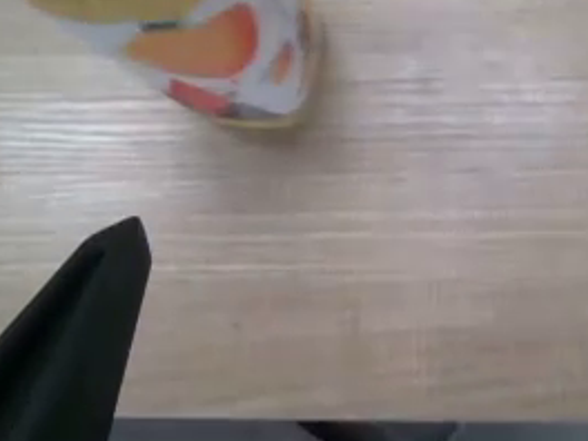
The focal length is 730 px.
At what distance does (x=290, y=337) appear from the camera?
0.32m

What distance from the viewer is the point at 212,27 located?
0.750ft

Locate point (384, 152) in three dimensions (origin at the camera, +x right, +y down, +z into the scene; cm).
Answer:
(4.0, -2.9, 31.7)

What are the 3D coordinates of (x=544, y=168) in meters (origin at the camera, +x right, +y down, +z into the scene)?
(0.107, -0.022, 0.303)

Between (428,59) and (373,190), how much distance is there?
2.45 inches

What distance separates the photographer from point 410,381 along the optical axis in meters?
0.30

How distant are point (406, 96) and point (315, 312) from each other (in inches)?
4.01

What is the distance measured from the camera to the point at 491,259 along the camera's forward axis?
0.30 m

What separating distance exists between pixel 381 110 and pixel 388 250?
0.06m

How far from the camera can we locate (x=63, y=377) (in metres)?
0.09

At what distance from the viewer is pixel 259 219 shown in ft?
1.06

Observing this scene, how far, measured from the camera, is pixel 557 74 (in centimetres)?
30.7

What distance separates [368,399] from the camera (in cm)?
30.7

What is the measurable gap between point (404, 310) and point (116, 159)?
0.14 meters

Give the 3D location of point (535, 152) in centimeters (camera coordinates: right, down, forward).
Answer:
(10.4, -2.9, 30.5)

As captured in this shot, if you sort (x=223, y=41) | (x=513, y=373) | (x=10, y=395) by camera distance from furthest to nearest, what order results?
(x=513, y=373) → (x=223, y=41) → (x=10, y=395)

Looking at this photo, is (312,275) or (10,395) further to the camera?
(312,275)

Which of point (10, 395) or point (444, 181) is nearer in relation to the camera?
point (10, 395)

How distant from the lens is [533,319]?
297mm

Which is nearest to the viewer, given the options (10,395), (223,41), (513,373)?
(10,395)

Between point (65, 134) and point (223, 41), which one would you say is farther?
point (65, 134)

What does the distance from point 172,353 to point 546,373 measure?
0.16m

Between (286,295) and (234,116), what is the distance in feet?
0.26
